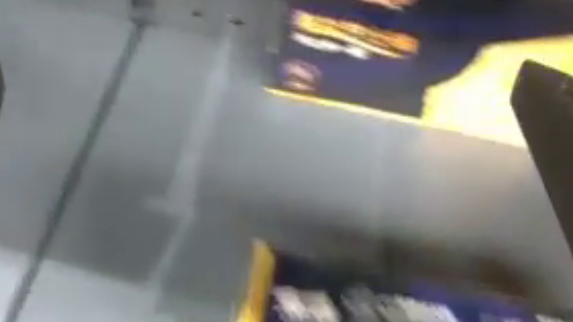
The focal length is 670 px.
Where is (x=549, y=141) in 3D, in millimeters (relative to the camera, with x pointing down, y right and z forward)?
(-3, 42, 113)

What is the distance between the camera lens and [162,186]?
338 mm

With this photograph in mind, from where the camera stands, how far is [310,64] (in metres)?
0.352

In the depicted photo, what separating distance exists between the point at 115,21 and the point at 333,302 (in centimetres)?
25.7

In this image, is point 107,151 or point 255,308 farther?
point 107,151

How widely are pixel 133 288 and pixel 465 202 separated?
17.2 cm

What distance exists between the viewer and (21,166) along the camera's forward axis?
0.334 meters

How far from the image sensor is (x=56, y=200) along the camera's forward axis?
32.7cm

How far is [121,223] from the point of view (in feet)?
1.064

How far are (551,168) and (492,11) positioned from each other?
0.684 ft

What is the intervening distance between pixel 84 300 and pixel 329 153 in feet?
0.474

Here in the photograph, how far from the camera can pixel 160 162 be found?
345mm

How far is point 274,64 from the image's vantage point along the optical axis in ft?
1.170

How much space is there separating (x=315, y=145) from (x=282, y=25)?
6.8cm

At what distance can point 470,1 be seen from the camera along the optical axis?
301 mm

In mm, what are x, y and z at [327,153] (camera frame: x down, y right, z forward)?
(-4, 20, 360)

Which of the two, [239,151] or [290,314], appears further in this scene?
[239,151]

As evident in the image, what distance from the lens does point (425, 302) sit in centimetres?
20.7

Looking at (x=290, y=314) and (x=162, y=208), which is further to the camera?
(x=162, y=208)

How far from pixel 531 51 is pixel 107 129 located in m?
0.215

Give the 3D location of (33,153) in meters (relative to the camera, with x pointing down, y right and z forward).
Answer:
(-0.003, -0.133, 0.339)
